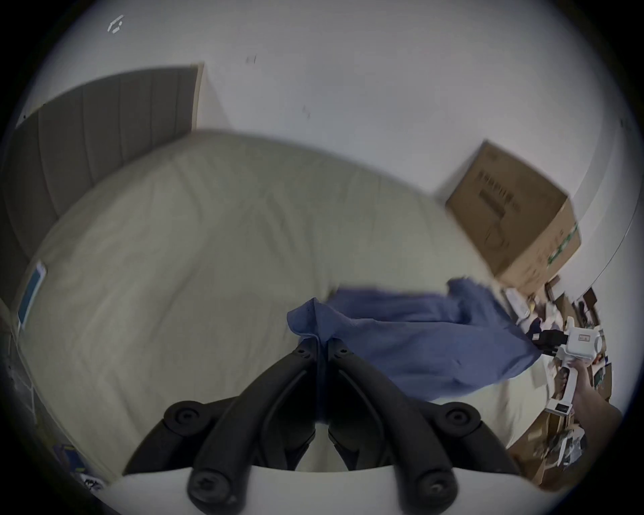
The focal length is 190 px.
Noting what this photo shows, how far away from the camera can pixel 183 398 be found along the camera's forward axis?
13.2 cm

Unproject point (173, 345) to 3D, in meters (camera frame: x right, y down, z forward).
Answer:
(-0.178, 0.105, 0.166)

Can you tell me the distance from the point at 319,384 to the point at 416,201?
84.0cm

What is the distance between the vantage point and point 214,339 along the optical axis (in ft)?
0.630

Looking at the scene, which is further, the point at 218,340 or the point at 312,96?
the point at 312,96

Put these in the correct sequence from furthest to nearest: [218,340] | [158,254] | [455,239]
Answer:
[455,239], [158,254], [218,340]

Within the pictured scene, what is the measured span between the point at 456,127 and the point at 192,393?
1278 mm

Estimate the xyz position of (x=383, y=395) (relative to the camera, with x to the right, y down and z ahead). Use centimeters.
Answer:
(2.2, 5.0, 5.6)

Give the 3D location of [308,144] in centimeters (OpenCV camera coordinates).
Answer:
(-6.7, -56.4, 83.1)

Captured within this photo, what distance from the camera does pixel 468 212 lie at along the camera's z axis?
0.790 meters

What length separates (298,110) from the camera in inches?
27.93

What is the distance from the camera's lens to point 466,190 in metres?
0.819

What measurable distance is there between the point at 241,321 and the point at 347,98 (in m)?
0.939

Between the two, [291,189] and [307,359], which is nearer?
[307,359]

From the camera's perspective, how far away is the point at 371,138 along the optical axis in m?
0.791

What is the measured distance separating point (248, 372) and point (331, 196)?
451 millimetres

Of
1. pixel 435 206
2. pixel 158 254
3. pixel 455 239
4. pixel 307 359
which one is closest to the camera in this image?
pixel 307 359

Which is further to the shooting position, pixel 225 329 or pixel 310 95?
pixel 310 95

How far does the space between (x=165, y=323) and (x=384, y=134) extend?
1032 mm

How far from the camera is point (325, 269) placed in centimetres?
32.0

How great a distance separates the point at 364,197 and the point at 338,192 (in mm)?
92

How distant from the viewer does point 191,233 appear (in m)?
0.279

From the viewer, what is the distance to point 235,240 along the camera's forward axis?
30.1 centimetres
